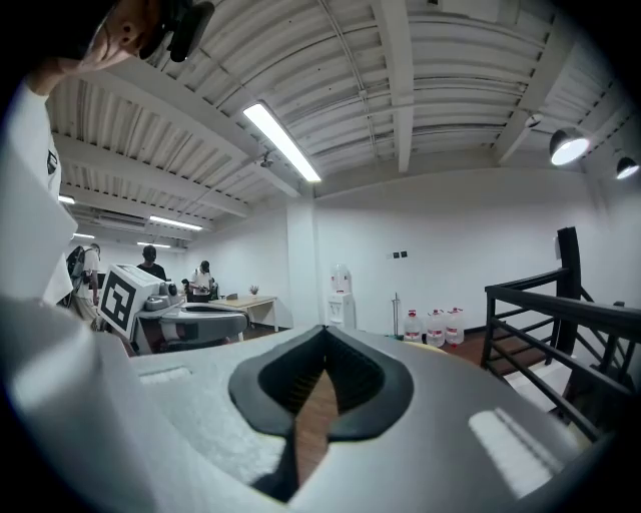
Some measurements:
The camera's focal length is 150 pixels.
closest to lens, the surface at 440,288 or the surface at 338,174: The surface at 440,288.
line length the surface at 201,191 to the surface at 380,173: 3.22 metres.
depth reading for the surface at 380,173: 2.23 metres.
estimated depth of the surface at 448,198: 1.87 metres.
